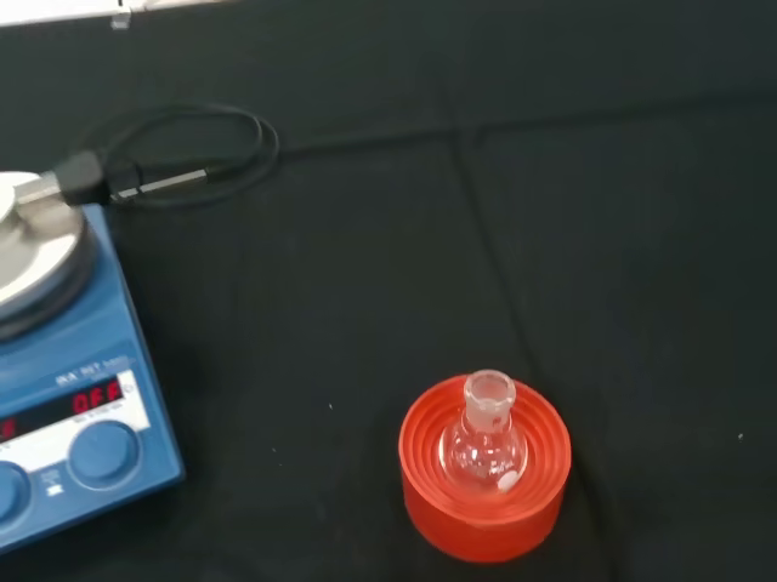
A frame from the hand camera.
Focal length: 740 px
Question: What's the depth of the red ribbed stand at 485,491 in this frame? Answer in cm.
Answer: 40.6 cm.

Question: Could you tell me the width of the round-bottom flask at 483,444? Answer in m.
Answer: 0.041 m.

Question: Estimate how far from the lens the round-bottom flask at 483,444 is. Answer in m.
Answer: 0.401 m.

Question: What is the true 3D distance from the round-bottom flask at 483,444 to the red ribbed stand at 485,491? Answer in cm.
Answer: 2.7 cm.

